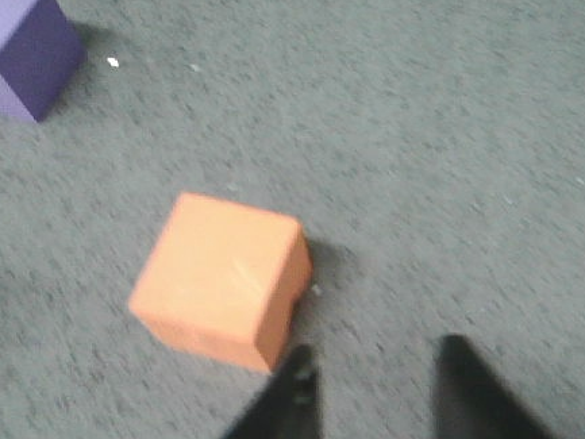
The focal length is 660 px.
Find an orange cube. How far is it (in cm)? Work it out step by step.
Pixel: (226, 272)
Opposite edges: (198, 352), (247, 205)
Span in pixels = sqrt((247 - 198)**2 + (352 - 205)**2) = 155 px
Actual span ~ 7.5 cm
Distance from the camera = focal length * actual span / span in pixels = 660 * 7.5 / 155 = 31.9 cm
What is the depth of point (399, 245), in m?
0.37
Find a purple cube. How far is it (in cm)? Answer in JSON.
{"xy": [14, 47], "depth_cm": 36.6}
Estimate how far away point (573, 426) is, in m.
0.33
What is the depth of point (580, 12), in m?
0.45
